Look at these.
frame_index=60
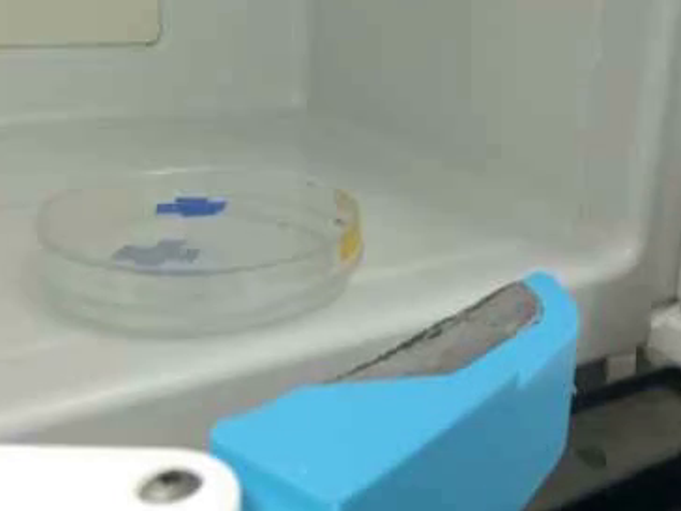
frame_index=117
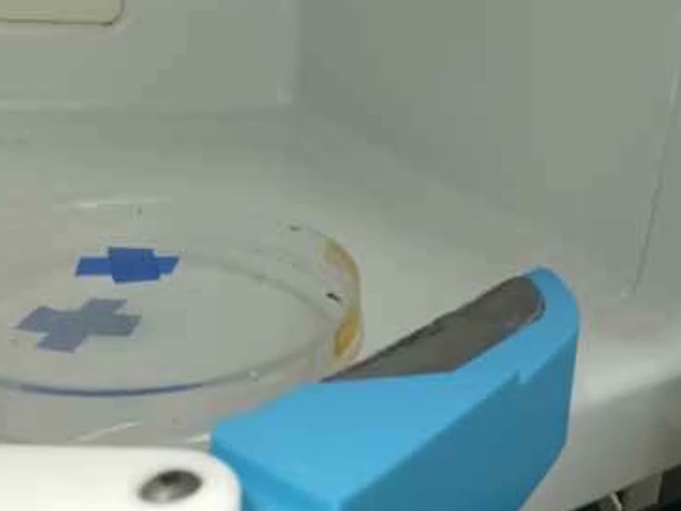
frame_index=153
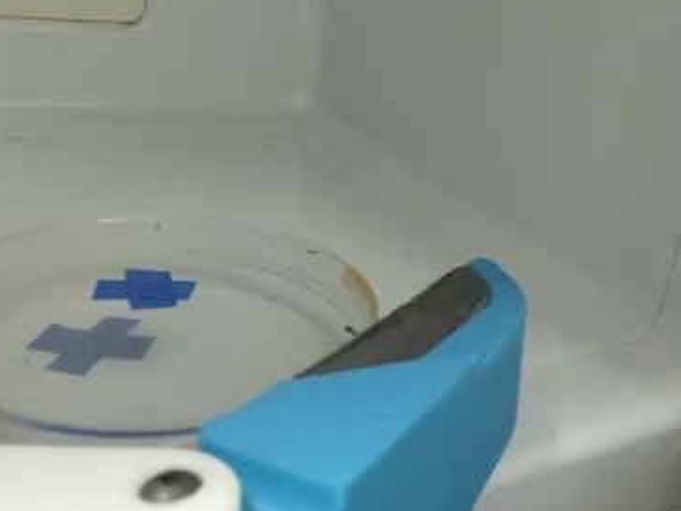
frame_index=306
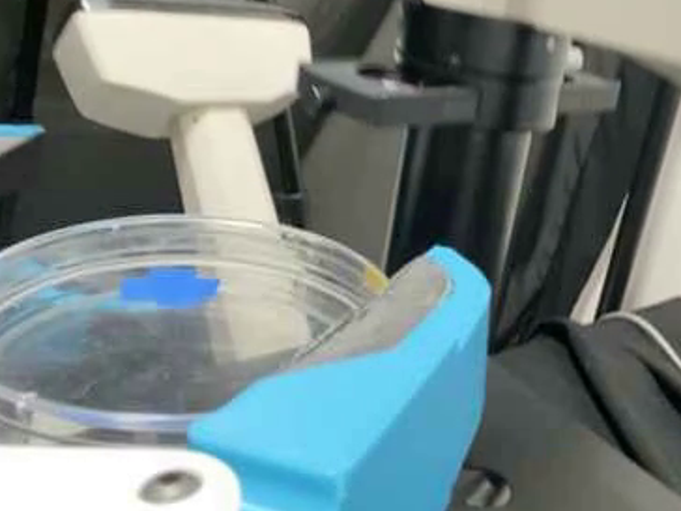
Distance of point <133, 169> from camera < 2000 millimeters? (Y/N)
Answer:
Y
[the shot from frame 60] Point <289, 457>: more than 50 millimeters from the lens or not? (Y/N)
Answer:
Y
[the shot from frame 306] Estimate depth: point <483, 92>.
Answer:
I'd say 264 millimeters.
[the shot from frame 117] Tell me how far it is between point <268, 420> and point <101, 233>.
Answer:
approx 141 millimeters
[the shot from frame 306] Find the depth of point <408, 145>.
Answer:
About 285 millimeters from the camera.
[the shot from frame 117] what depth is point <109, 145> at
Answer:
It's roughly 350 millimeters from the lens.
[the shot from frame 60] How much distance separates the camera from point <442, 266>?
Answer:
Maybe 272 millimeters.
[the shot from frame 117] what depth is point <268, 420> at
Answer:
It's roughly 81 millimeters from the lens.
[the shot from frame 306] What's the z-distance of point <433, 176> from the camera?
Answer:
279 millimeters from the camera.
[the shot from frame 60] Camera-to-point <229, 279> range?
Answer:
Looks like 224 millimeters.
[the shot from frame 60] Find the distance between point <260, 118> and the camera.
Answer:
That's 474 millimeters.
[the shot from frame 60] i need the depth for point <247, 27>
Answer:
Around 477 millimeters.
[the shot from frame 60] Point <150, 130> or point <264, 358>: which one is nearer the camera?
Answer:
That would be point <264, 358>.
